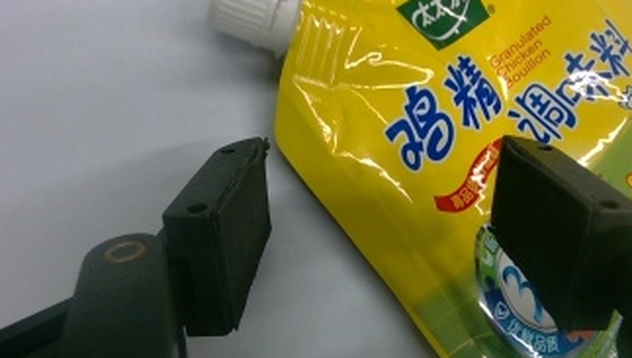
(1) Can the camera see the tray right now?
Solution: no
(2) Which is nearer in depth, pixel (206, 233) or pixel (351, 108)?
Solution: pixel (206, 233)
(3) At which pixel can you see a white screw cap, and how far away, in inches? Don't guess: give "null" if it isn't shown.
Solution: (255, 2), 4.3 in
